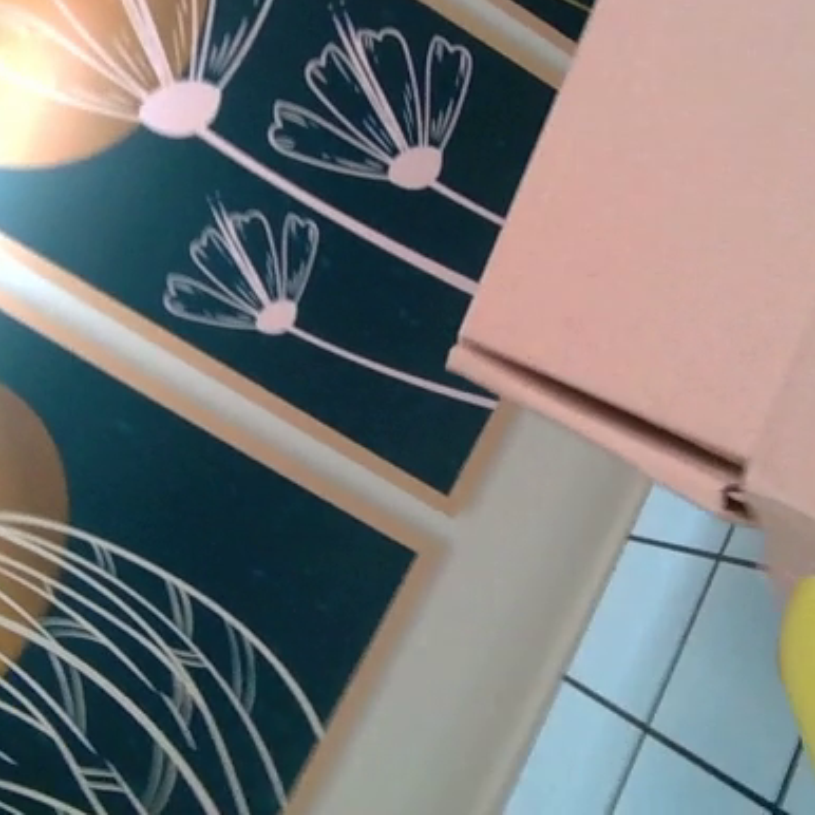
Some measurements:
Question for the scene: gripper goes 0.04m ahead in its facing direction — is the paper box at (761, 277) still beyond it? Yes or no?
yes
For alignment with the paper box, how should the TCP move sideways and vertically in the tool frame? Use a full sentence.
Pointing the fingers straight at the paper box calls for a shift of 0.074m right and 0.009m up.
